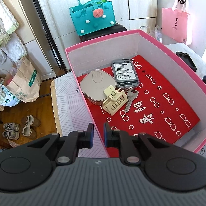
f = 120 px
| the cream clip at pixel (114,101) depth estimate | 23.9 cm |
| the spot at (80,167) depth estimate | 5.4 cm |
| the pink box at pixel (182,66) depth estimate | 19.0 cm |
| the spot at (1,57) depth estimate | 77.2 cm |
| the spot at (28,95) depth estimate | 88.4 cm |
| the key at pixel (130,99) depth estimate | 26.1 cm |
